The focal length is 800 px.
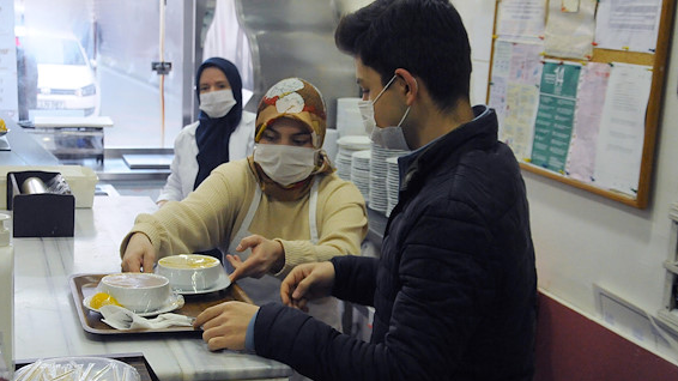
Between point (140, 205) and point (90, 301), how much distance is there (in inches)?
49.4

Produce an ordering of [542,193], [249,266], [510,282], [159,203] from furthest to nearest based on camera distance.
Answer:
[159,203] > [542,193] > [249,266] > [510,282]

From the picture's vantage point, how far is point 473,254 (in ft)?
4.26

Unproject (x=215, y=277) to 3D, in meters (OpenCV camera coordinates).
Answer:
(-0.29, 0.21, 1.89)

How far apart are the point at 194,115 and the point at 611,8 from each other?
4.23 metres

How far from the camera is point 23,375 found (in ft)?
4.43

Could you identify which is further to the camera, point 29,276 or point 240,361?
point 29,276

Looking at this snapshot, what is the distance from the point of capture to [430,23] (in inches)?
55.0

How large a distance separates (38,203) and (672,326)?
1.81 metres

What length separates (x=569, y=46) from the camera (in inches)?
104

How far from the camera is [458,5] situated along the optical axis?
3461 mm

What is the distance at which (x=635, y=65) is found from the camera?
2.31 metres

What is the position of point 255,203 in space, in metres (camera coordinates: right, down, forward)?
(-0.25, 0.04, 2.41)

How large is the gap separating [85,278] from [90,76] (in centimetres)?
426

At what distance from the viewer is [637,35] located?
7.55 ft

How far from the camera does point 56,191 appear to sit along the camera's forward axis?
2.47 metres

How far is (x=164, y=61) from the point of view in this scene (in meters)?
6.18

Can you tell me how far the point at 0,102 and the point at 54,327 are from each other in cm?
452

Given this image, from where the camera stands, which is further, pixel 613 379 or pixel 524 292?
pixel 613 379

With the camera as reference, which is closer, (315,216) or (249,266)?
(249,266)

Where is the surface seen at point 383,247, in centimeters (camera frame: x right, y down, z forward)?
(8, 11, 150)

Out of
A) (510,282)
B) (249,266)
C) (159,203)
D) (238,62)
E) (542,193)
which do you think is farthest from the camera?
(238,62)

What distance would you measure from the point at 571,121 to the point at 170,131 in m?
4.17
